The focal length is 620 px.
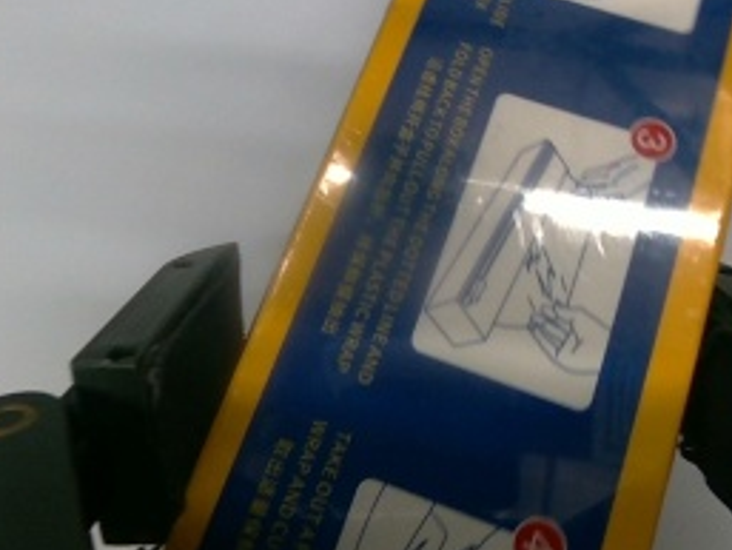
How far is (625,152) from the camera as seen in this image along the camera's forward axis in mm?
82

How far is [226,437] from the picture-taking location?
0.258 feet

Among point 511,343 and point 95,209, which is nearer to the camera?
point 511,343

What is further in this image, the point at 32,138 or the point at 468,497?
the point at 32,138

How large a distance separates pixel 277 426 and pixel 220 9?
13.4cm

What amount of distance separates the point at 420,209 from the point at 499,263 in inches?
0.50

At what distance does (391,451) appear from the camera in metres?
0.076

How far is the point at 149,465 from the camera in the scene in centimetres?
7.3

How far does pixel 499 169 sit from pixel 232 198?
93 millimetres

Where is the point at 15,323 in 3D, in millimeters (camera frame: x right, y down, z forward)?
(-87, 12, 155)

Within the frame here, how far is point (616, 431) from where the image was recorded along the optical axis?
0.075 meters

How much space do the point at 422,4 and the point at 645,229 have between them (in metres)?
0.045

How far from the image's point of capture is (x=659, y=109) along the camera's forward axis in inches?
3.27

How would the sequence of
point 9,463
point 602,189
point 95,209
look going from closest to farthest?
point 9,463
point 602,189
point 95,209

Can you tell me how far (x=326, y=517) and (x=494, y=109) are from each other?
57 mm

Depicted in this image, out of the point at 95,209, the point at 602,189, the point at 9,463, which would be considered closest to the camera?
the point at 9,463

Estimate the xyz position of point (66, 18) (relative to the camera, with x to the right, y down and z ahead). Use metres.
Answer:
(-0.083, -0.072, 0.172)

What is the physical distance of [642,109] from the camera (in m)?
0.083

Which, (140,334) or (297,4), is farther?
(297,4)

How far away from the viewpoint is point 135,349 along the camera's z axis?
7.2cm

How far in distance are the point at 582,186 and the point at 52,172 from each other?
0.454ft

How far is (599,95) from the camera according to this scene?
3.30 inches

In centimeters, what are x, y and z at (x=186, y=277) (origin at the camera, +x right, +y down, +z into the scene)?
(-2.5, 0.0, 8.8)
